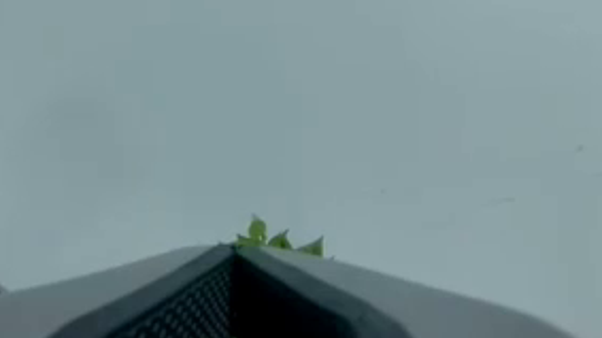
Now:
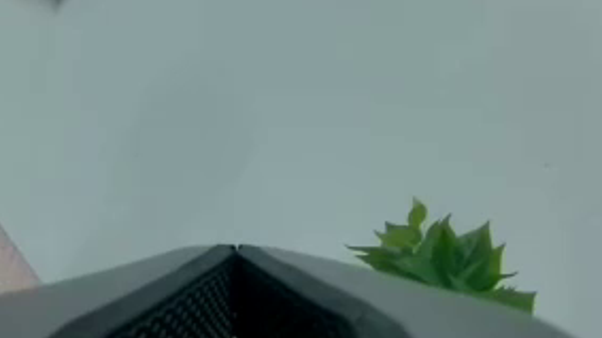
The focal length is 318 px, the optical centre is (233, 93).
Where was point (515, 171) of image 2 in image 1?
[356, 192]
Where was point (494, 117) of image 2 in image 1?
[339, 146]
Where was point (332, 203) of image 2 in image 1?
[194, 214]
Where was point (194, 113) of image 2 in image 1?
[73, 126]
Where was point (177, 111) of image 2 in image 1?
[57, 123]
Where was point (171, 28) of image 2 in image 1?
[58, 41]
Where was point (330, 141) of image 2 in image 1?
[194, 159]
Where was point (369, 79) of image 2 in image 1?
[232, 106]
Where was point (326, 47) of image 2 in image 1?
[198, 75]
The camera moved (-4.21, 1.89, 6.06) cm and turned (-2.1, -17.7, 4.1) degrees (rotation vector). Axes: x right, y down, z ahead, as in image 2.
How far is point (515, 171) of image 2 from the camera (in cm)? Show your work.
In image 1: (356, 192)
Lens distortion: too large to triangulate
Estimated depth ~ 37.3 cm
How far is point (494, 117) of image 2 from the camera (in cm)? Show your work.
In image 1: (339, 146)
Lens distortion: too large to triangulate
Estimated depth ~ 40.0 cm
